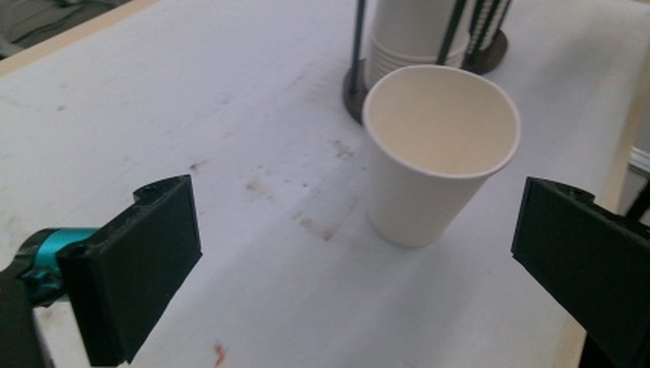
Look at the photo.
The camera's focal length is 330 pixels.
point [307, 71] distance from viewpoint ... 32 centimetres
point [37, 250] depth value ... 7 centimetres
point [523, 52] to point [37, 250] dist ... 41 centimetres
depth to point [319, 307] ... 19 centimetres
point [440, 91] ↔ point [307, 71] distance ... 17 centimetres
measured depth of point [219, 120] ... 29 centimetres
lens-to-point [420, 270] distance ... 21 centimetres
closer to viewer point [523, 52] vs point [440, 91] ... Point [440, 91]
